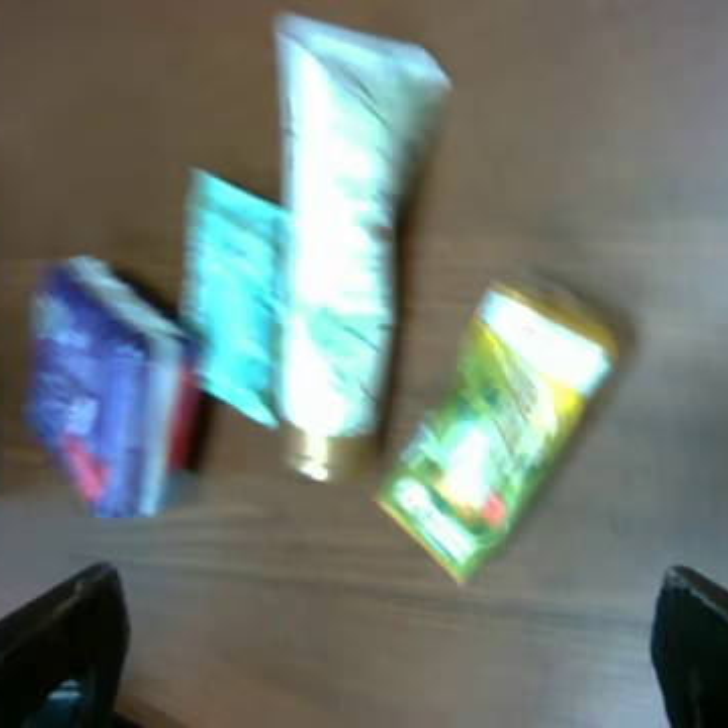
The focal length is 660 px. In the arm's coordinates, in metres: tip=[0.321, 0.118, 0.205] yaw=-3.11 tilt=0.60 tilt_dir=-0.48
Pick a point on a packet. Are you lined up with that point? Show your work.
Packet: at (538, 352)
Going straight down, the gripper lands at: (650, 377)
Error right in the image ≈ -0.038 m
Error up in the image ≈ 0.012 m
Image right, in the arm's axes = (cos(yaw), sin(yaw)) = (cos(-3.11), sin(-3.11)) = (-1.000, -0.032)
Image up, in the arm's axes = (-sin(yaw), cos(yaw)) = (0.032, -1.000)
Move = error right · image right + error up · image up = -0.038 · (-1.000, -0.032) + 0.012 · (0.032, -1.000) = (0.038, -0.011) m
Target = tip + move = (0.321, 0.118) + (0.038, -0.011) = (0.359, 0.107) m
Distance to move = √(0.038² + (-0.011)²) = 0.040 m
Lined up (within 0.02 m)? 0.040 ≥ 0.02, so no
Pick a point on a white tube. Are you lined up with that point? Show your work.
White tube: at (362, 81)
Going straight down, the gripper lands at: (650, 377)
Error right in the image ≈ -0.124 m
Error up in the image ≈ 0.130 m
Image right, in the arm's axes = (cos(yaw), sin(yaw)) = (cos(-3.11), sin(-3.11)) = (-1.000, -0.032)
Image up, in the arm's axes = (-sin(yaw), cos(yaw)) = (0.032, -1.000)
Move = error right · image right + error up · image up = -0.124 · (-1.000, -0.032) + 0.130 · (0.032, -1.000) = (0.128, -0.126) m
Target = tip + move = (0.321, 0.118) + (0.128, -0.126) = (0.449, -0.008) m
Distance to move = √(0.128² + (-0.126)²) = 0.180 m
Lined up (within 0.02 m)? 0.180 ≥ 0.02, so no
